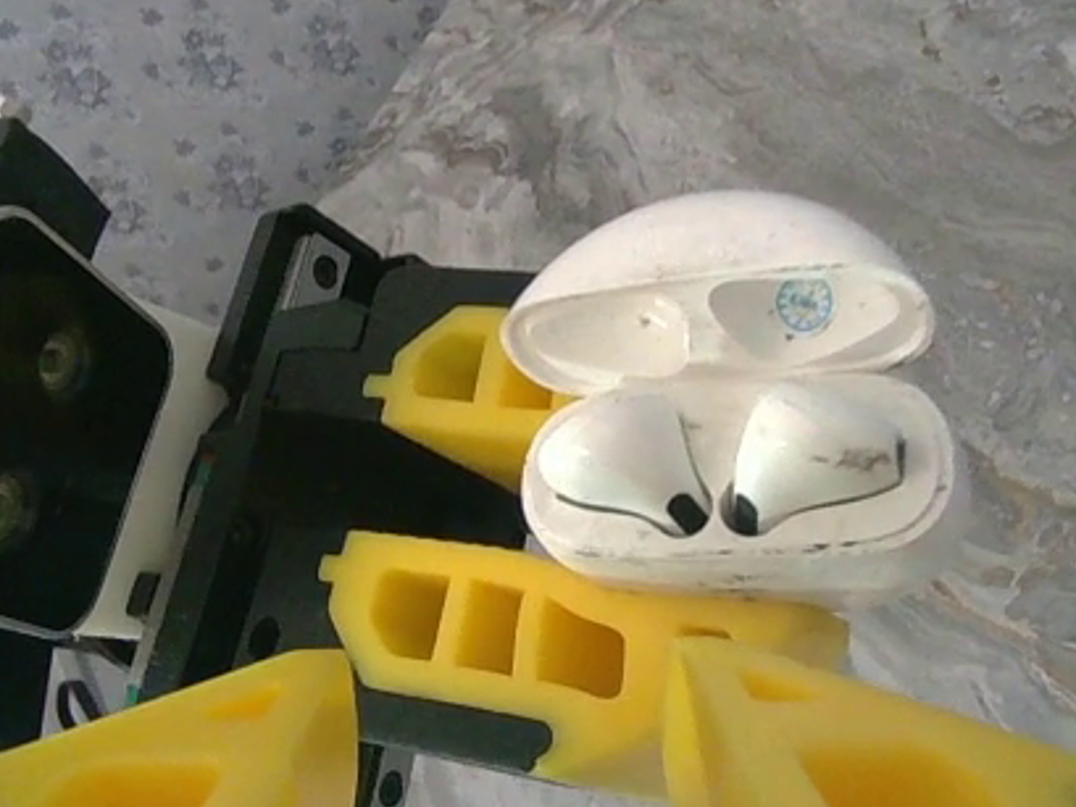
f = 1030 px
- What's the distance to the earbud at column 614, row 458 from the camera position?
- As far as I can tell, the earbud at column 614, row 458 is 116 mm from the camera.
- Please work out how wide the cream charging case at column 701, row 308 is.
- The estimated width of the cream charging case at column 701, row 308 is 42 mm.
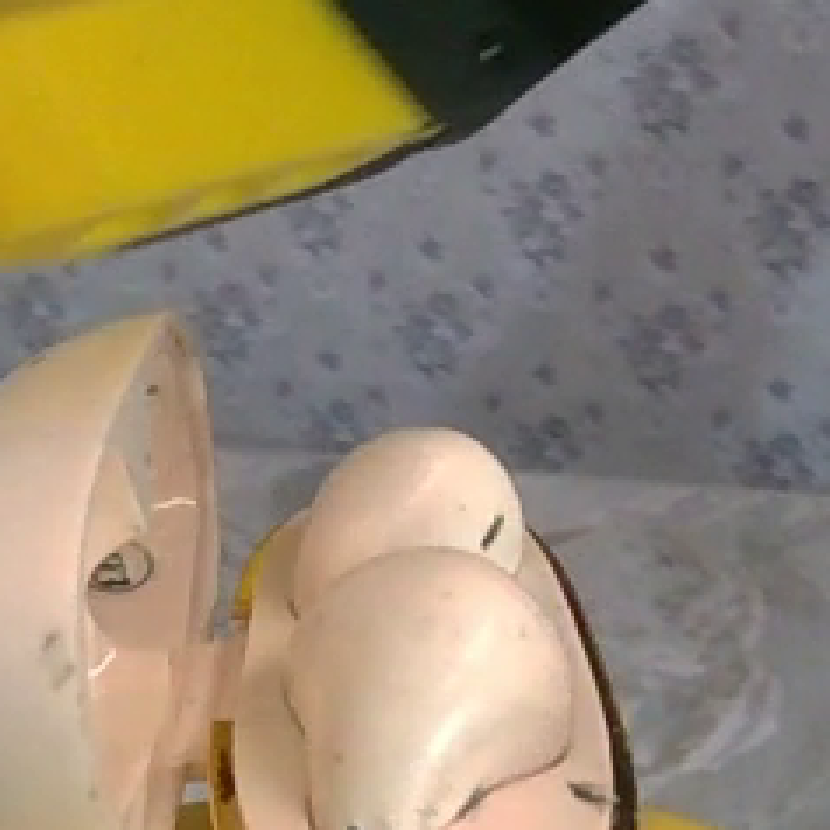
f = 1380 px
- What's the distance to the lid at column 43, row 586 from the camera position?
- As far as I can tell, the lid at column 43, row 586 is 60 mm from the camera.
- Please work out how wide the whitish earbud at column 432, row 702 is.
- The estimated width of the whitish earbud at column 432, row 702 is 14 mm.
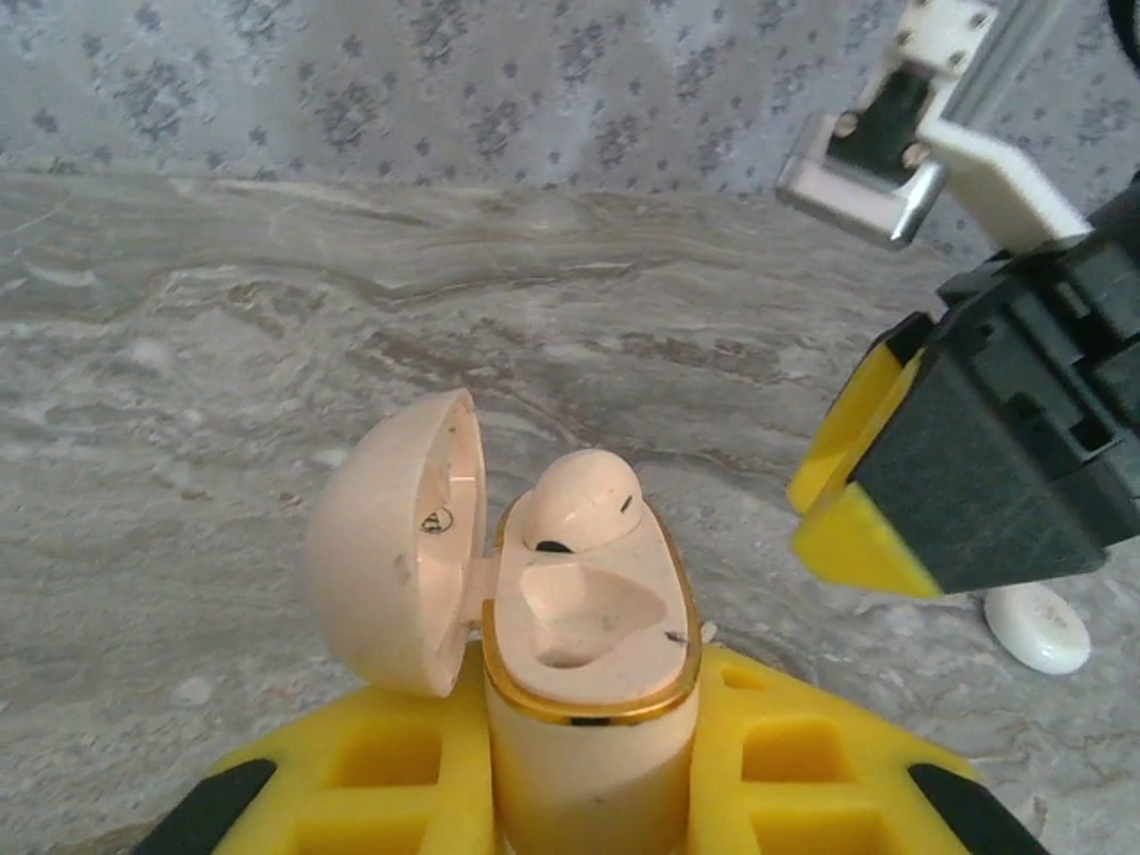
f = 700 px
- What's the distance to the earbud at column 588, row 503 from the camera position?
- As far as I can tell, the earbud at column 588, row 503 is 88 mm from the camera.
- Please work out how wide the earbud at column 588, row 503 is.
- The estimated width of the earbud at column 588, row 503 is 15 mm.
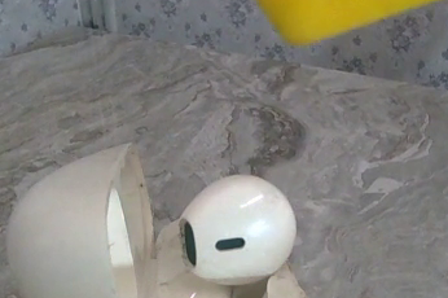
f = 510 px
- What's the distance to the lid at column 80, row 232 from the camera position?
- As far as I can tell, the lid at column 80, row 232 is 58 mm from the camera.
